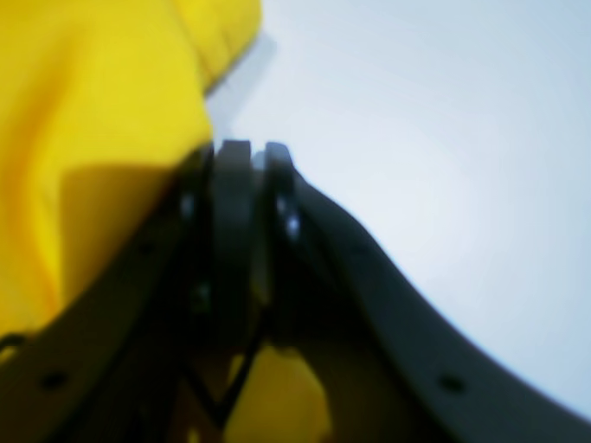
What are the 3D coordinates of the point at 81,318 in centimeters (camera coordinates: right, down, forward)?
(-3.1, 1.4, 6.7)

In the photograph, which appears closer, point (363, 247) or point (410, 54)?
point (363, 247)

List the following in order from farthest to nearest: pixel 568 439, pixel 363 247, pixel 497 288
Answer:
pixel 497 288 → pixel 363 247 → pixel 568 439

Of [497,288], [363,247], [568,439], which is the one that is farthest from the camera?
[497,288]

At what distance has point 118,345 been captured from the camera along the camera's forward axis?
6.2 cm

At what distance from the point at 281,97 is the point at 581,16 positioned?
77 mm

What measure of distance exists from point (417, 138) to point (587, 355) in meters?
0.067

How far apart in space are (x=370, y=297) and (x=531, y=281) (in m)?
0.068

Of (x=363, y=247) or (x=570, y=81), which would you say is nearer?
(x=363, y=247)

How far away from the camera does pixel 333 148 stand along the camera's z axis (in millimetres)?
124

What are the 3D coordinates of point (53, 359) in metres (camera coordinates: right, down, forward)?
(-0.031, 0.018, 0.059)

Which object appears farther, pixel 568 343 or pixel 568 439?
pixel 568 343

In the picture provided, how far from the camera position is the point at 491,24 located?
0.123 metres

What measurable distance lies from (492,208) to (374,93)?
0.041 meters

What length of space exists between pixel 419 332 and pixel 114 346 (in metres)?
0.041

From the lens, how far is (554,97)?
12.3cm

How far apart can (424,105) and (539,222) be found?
4.0 centimetres

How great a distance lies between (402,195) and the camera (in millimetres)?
122

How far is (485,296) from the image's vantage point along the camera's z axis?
0.401 feet

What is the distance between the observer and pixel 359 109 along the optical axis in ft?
0.406

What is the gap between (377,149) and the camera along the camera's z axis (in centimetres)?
12.3

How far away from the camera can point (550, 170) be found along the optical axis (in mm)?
122

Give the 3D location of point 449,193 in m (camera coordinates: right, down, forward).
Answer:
(0.038, -0.007, 0.122)
